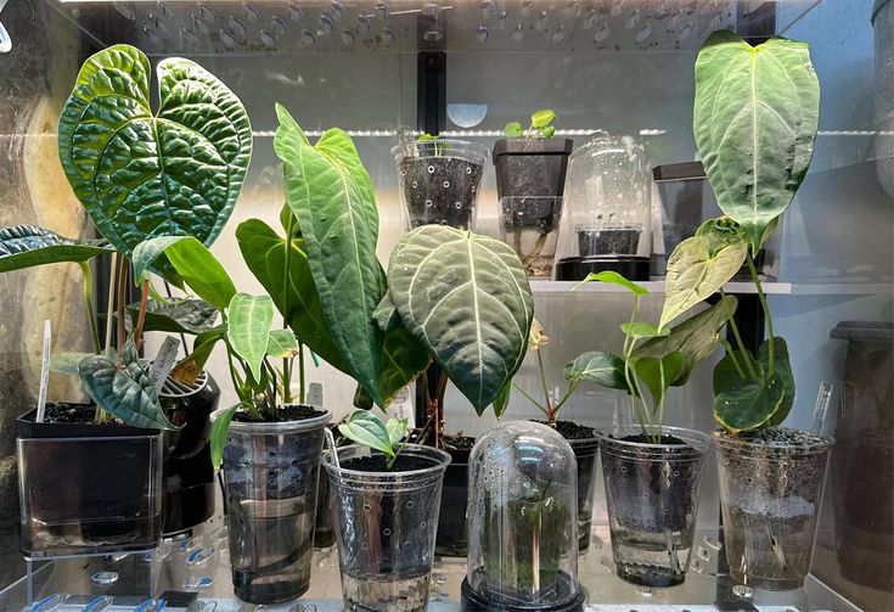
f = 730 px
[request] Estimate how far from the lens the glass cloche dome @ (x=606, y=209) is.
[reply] 29.9 in
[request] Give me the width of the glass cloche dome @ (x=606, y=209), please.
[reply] 3.5 in
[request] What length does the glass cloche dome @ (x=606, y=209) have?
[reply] 5.8 in
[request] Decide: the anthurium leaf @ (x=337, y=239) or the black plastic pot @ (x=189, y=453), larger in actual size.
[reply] the anthurium leaf
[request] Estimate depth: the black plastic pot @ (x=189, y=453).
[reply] 26.1 in
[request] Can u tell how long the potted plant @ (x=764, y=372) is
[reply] 16.9 in
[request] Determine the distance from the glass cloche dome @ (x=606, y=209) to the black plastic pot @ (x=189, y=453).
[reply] 18.6 in
